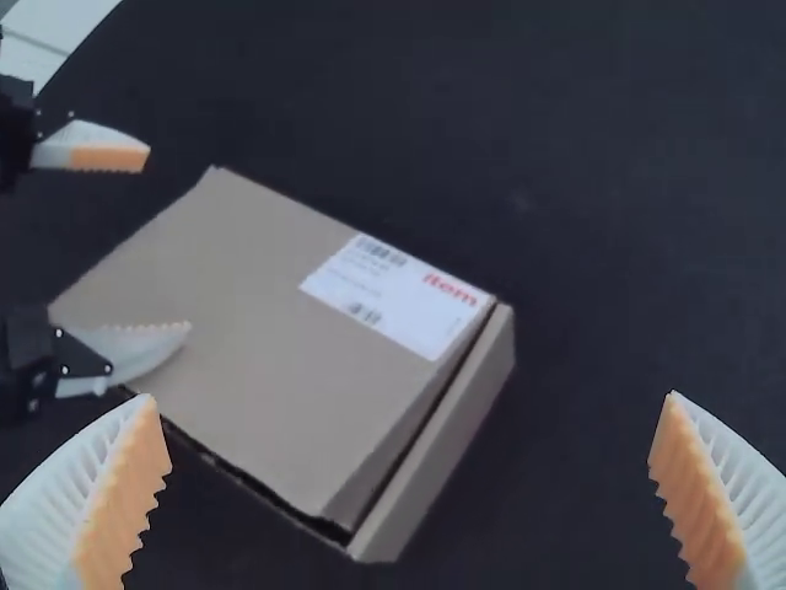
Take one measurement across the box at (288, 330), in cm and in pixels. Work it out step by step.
True size: about 12.1 cm
Endpoints: (211, 453), (352, 229)
Size in the image = sqrt((352 - 211)^2 + (453 - 229)^2) = 265 px
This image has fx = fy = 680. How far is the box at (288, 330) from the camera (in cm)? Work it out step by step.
Depth = focal length * true size / size in the image = 680 * 12.1 / 265 = 31.0 cm
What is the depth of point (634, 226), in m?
0.389
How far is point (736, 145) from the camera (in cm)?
39.8
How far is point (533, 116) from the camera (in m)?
0.432
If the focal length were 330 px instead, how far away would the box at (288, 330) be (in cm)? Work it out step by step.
Depth = focal length * true size / size in the image = 330 * 12.1 / 265 = 15.1 cm
